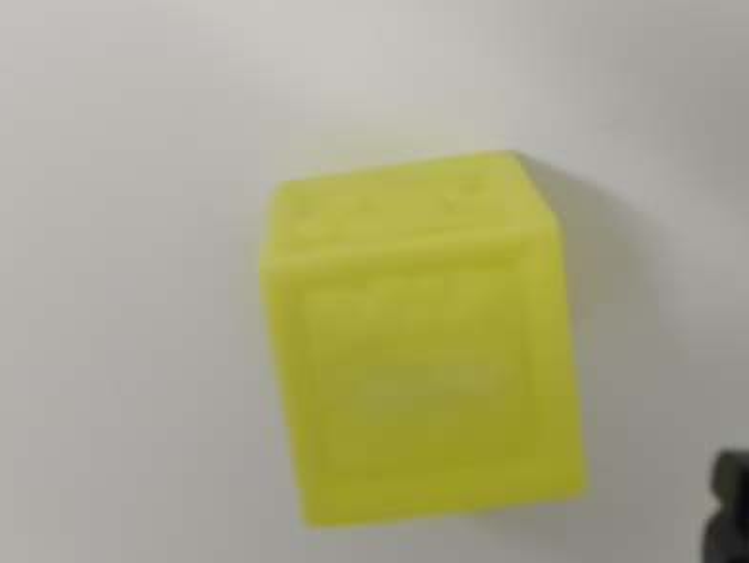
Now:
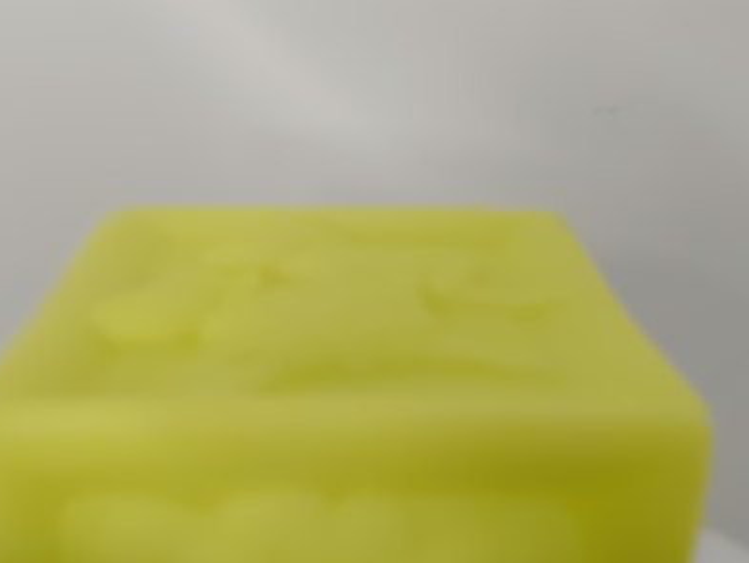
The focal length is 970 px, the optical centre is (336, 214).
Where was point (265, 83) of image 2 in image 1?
[335, 149]
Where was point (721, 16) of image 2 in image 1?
[689, 37]
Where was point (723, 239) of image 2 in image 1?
[722, 211]
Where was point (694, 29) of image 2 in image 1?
[669, 51]
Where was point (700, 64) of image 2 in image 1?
[678, 77]
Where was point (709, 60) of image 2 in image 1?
[685, 72]
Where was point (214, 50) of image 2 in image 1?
[291, 131]
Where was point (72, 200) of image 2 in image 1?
[199, 263]
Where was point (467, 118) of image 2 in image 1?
[498, 149]
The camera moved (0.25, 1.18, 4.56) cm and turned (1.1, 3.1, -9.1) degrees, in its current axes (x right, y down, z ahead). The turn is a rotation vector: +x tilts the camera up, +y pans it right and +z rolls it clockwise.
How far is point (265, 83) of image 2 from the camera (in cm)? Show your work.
In image 1: (335, 149)
Lens distortion: small
With the camera's turn undone = (335, 149) rotated by (-1.1, -3.1, 9.1) degrees = (292, 164)
Shift in y = 164 - 83 = 81 px
Pixels from centre = 164 - 214 = -50 px
Depth = (focal length * move down - pixels from centre * move ahead) / shift = (970 * 1.18 - (-50) * 4.56) / 81 = (1144.6 - (-228)) / 81 = 1372.6 / 81 = 16.9 cm
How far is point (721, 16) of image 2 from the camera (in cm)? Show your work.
In image 1: (689, 37)
Lens distortion: small
With the camera's turn undone = (689, 37) rotated by (-1.1, -3.1, 9.1) degrees = (651, 112)
Shift in y = 112 - 16 = 96 px
Pixels from centre = 112 - 214 = -102 px
Depth = (focal length * move down - pixels from centre * move ahead) / shift = (970 * 1.18 - (-102) * 4.56) / 96 = (1144.6 - (-465.12)) / 96 = 1609.72 / 96 = 16.8 cm
